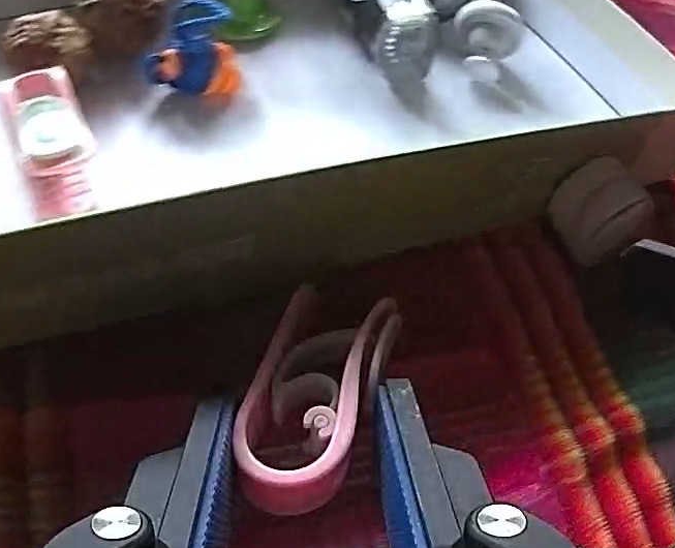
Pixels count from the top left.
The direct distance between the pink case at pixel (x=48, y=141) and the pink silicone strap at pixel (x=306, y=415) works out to 84 mm.
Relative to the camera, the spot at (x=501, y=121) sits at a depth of 204 mm.
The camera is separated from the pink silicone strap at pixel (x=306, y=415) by 119 mm.
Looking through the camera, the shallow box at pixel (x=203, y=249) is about 127 mm away.
